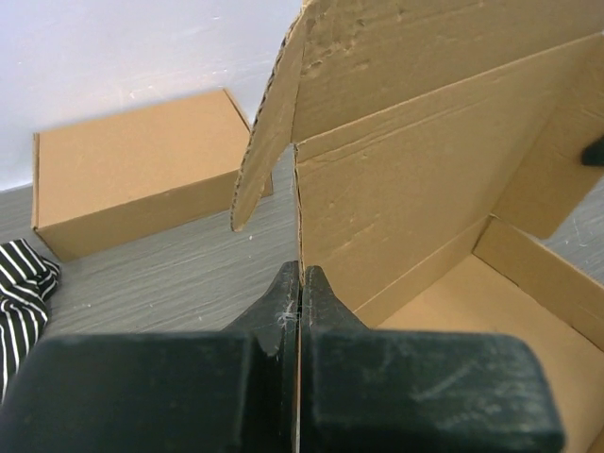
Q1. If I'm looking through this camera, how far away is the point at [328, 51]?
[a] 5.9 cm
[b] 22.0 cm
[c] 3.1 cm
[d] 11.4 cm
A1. d

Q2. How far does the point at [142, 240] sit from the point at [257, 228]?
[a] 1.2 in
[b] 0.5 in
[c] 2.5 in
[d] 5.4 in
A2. d

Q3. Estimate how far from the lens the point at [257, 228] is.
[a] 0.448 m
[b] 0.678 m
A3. a

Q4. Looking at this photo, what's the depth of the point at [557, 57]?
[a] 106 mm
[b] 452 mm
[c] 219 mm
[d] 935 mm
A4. c

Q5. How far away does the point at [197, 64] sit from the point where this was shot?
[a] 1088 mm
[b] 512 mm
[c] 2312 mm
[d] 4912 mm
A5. b

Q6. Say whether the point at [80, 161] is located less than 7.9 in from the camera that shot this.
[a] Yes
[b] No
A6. b

